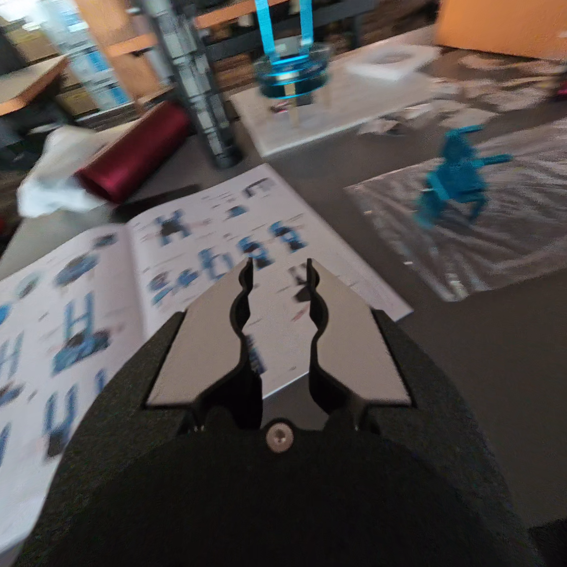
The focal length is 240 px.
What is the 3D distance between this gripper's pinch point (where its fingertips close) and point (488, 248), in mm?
188

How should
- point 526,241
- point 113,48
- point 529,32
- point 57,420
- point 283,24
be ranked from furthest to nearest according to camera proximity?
point 283,24
point 113,48
point 529,32
point 526,241
point 57,420

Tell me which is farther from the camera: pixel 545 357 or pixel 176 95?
pixel 176 95

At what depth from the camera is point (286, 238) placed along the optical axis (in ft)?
0.851

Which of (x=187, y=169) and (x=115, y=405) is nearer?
(x=115, y=405)

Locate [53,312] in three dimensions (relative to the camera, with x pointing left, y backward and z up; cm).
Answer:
(23.8, -24.6, -3.0)

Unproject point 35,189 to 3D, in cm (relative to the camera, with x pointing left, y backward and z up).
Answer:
(33.3, -31.9, 12.7)

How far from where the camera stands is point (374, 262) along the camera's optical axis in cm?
22.2

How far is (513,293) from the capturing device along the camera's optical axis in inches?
7.22

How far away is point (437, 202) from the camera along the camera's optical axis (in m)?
0.231

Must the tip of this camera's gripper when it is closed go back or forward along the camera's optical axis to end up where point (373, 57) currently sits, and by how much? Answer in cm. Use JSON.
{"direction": "forward", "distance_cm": 31.3}

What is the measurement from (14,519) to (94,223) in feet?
1.046

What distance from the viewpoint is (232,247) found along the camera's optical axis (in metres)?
0.264

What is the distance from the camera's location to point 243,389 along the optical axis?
7.4 centimetres

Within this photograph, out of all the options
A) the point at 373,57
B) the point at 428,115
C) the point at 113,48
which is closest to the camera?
the point at 428,115

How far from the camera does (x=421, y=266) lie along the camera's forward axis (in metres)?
0.210

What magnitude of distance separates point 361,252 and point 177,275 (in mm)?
190

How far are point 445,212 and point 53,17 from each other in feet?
14.378

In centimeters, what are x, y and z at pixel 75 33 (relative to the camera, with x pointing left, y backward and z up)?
(227.7, -260.3, 273.9)

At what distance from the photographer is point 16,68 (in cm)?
148.9

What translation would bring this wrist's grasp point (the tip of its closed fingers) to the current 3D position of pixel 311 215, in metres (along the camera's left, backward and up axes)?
(-0.032, -0.119, 0.063)

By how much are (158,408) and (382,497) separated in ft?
0.176

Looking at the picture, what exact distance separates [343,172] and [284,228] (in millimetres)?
117

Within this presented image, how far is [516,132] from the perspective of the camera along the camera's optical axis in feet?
0.935

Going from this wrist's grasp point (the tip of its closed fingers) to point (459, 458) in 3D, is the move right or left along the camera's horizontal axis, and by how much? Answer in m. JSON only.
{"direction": "right", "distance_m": 0.038}

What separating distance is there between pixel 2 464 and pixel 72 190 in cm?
31.3

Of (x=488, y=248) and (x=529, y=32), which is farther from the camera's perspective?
(x=529, y=32)
